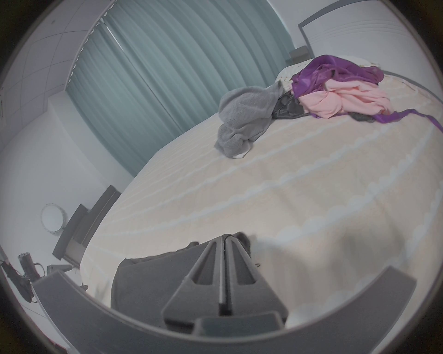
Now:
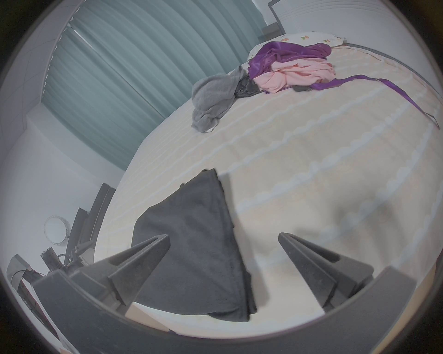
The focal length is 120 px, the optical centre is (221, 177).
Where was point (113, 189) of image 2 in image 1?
[118, 194]
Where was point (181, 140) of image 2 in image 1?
[198, 161]
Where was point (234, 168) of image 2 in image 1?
[291, 236]
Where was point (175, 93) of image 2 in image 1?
[196, 108]
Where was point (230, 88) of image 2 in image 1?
[268, 105]
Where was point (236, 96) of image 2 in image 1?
[273, 116]
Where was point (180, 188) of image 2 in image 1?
[189, 251]
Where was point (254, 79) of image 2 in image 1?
[300, 97]
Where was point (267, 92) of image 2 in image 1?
[317, 116]
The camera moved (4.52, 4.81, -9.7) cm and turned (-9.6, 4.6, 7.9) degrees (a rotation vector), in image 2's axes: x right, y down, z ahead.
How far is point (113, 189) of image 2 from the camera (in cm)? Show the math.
Same point in image 1: (118, 194)
Lens distortion: too large to triangulate
Estimated depth ~ 183.4 cm
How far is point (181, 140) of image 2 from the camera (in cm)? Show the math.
Same point in image 1: (198, 161)
Lens distortion: small
Corrected for the turn = (198, 161) rotated by (9.6, -4.6, -7.9) degrees = (183, 144)
Parallax in y = 144 - 140 = 4 px, too small to triangulate
Estimated depth ~ 44.6 cm
